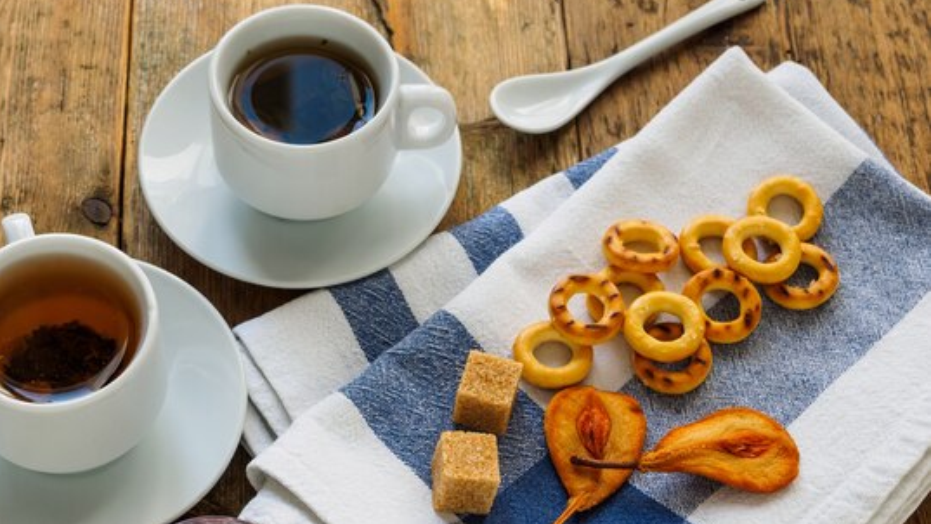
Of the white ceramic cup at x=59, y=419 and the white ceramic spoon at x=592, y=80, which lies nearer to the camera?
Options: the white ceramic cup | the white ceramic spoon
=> the white ceramic cup
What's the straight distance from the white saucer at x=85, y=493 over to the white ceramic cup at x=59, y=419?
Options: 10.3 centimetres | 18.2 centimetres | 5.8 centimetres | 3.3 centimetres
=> 5.8 centimetres
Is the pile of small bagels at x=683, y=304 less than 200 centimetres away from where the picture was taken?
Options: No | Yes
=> Yes
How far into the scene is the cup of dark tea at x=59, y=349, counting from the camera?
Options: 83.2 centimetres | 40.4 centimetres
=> 83.2 centimetres
